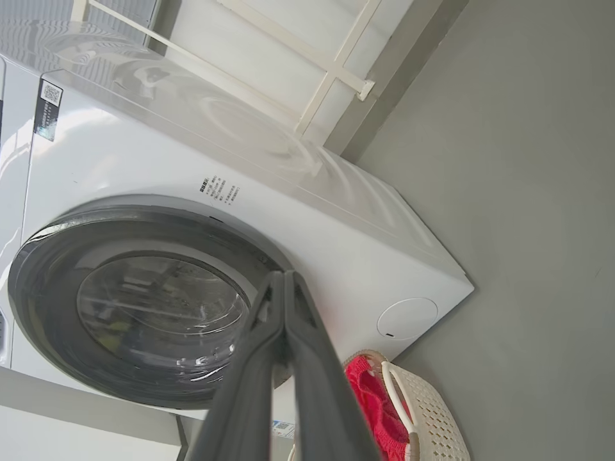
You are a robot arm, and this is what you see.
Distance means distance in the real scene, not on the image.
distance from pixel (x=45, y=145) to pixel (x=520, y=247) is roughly sixty-six centimetres
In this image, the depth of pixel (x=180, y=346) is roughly fifty-seven centimetres.
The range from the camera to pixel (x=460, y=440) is forty-three centimetres.
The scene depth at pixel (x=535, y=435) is thirty-nine centimetres.
